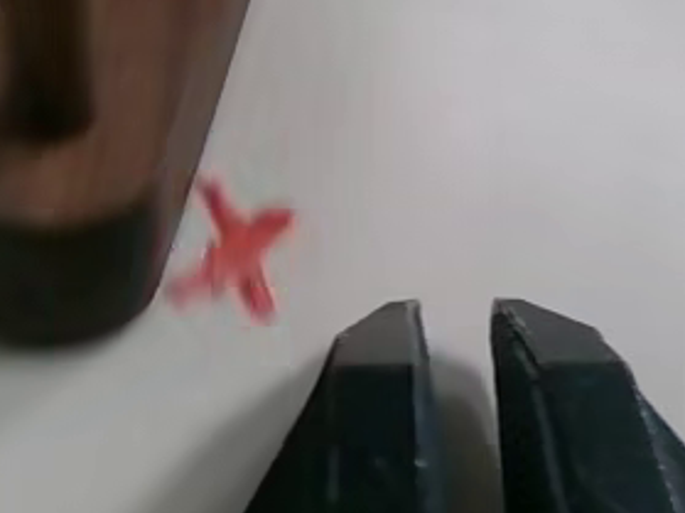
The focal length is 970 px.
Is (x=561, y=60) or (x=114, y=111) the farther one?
(x=561, y=60)

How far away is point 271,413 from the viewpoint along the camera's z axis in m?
0.097

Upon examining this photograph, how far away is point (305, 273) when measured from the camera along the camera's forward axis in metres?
0.108

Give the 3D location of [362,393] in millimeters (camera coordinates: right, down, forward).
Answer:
(2, 11, 79)

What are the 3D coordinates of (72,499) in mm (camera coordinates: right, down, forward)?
(-24, 22, 87)

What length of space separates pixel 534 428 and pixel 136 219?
4.1 cm

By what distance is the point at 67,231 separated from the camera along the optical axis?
3.42 inches

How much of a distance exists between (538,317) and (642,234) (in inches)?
1.26

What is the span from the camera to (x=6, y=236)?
8.7 centimetres

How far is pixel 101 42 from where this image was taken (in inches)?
3.99

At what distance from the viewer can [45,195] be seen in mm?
88

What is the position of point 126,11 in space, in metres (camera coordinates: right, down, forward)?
(-0.023, -0.027, 0.106)

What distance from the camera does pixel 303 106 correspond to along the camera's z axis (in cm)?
12.6

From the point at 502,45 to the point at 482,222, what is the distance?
3.7 cm

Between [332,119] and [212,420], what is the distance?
4.7cm

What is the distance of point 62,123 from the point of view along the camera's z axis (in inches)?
3.65

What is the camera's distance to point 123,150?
93 mm

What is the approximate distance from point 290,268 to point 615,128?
0.056 meters

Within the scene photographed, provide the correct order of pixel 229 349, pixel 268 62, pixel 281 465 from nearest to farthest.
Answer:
pixel 281 465, pixel 229 349, pixel 268 62

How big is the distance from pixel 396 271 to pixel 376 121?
2.4 cm

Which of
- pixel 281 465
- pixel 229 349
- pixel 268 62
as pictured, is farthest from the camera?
pixel 268 62

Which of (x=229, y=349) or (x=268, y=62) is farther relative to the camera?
(x=268, y=62)

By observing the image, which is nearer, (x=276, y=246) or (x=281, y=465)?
(x=281, y=465)
